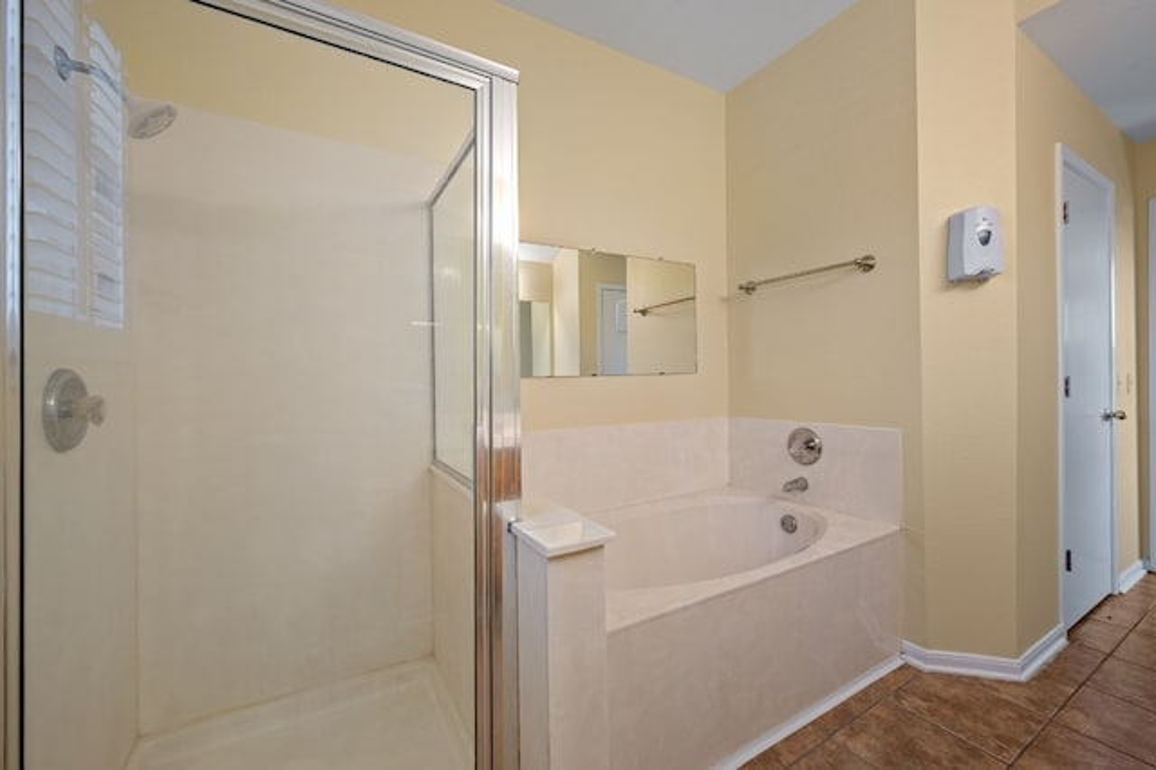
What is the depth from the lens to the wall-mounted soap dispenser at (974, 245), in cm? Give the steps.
Edge pixels: (974, 206), (974, 281)
Actual size across the line of sight ~ 25.4 cm
Apparent size = 281 - 206 = 75 px
Focal length ~ 470 px
Distance = focal length * actual size / apparent size = 470 * 25.4 / 75 = 159.2 cm
